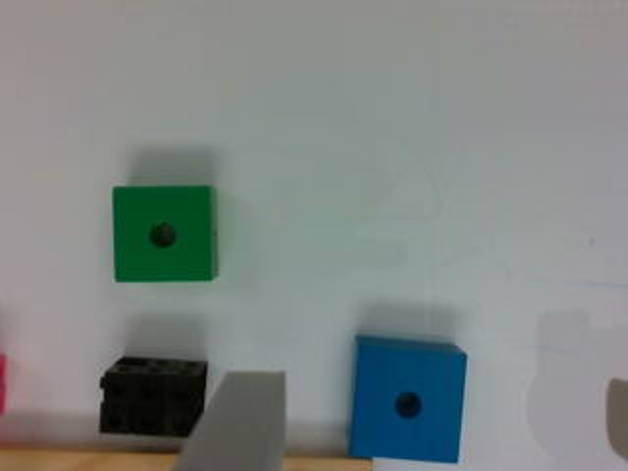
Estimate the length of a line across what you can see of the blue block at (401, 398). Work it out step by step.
Physical size ≈ 6.8 cm
Edges: (353, 395), (461, 403)
Size in pixels = √((461 - 353)² + (403 - 395)²) = 108 px
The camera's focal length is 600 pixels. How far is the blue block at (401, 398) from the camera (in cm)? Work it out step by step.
Depth = focal length · physical size / size in pixels = 600 · 6.8 / 108 = 37.8 cm
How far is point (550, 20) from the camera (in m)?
0.403
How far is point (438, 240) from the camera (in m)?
0.408
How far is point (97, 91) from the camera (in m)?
0.400
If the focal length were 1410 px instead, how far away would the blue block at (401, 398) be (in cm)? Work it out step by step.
Depth = focal length · physical size / size in pixels = 1410 · 6.8 / 108 = 88.8 cm
